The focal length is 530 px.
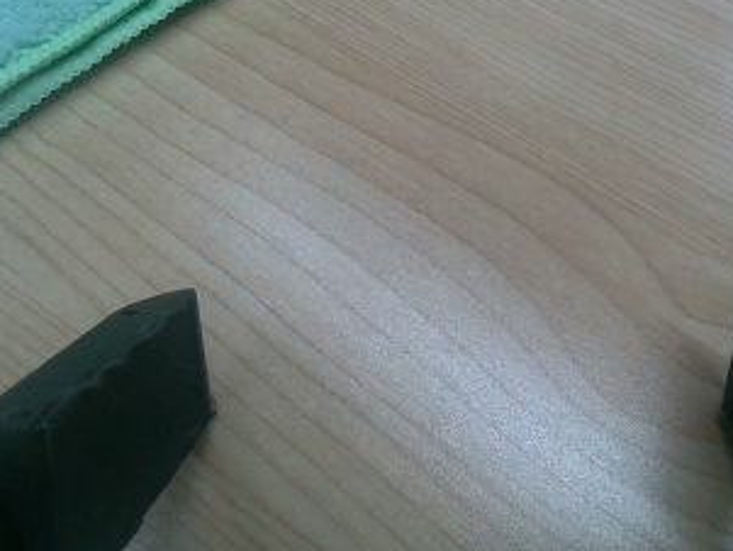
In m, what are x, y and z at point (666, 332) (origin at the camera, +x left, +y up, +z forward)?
(-0.058, -0.011, 0.097)

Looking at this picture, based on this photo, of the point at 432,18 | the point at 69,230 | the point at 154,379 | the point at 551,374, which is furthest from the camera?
the point at 432,18

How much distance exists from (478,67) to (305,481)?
10.4 centimetres

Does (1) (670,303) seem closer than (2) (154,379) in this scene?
No

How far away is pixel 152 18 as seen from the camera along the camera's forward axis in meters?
0.14

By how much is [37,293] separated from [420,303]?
7.7 cm

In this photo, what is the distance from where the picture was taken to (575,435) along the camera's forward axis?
0.09 metres

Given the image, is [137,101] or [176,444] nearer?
[176,444]

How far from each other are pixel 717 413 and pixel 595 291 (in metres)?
0.03

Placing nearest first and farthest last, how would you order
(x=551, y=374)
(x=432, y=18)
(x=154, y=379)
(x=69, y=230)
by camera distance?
(x=154, y=379) → (x=551, y=374) → (x=69, y=230) → (x=432, y=18)

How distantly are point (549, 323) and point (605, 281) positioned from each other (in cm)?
1.5

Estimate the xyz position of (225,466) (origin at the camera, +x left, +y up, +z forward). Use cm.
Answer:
(2.4, -3.3, 9.4)

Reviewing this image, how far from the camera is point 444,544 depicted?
0.09 metres

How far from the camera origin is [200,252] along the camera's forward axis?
11.4cm

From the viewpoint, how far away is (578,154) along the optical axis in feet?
0.39

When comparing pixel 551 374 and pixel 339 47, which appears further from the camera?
pixel 339 47

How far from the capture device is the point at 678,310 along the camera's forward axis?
9.9 cm

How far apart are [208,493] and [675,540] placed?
0.257ft

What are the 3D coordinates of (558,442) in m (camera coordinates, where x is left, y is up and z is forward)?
(-0.034, -0.029, 0.090)

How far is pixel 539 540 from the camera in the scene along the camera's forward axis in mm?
84

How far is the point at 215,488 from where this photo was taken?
0.305ft

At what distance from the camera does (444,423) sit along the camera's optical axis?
94mm
